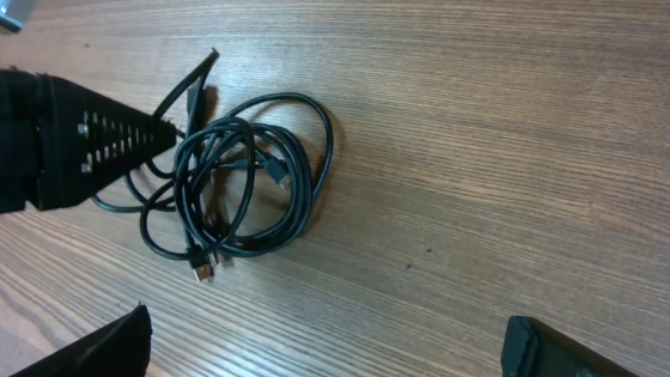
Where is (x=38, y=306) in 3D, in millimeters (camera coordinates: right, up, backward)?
(-344, -138, -443)

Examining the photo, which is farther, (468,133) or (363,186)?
(363,186)

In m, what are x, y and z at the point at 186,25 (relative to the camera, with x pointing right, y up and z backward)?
(-0.151, 0.165, -0.391)

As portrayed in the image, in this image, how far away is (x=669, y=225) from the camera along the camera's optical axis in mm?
228

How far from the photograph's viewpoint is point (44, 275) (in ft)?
1.46

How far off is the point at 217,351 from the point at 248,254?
0.326 ft

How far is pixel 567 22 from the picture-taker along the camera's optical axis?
25.8 centimetres

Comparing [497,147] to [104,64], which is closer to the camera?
[497,147]

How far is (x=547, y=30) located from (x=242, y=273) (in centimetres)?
29.9

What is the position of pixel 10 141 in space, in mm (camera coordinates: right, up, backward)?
(-154, 22, -181)

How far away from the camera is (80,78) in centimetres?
44.8

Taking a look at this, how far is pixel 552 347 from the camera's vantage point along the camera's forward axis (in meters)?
0.08

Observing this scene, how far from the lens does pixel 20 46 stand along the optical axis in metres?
0.50

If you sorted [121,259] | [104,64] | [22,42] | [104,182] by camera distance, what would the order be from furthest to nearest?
[22,42] > [104,64] > [121,259] > [104,182]

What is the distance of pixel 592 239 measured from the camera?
0.24 meters

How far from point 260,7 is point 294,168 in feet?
0.53

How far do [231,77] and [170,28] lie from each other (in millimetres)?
103

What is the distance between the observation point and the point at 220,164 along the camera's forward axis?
1.152 ft

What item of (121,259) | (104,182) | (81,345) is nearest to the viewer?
(81,345)

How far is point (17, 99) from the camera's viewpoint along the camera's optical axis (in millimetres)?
186

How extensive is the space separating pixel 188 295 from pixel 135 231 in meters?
0.09

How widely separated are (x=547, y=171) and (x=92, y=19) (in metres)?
0.50

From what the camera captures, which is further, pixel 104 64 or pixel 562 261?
pixel 104 64
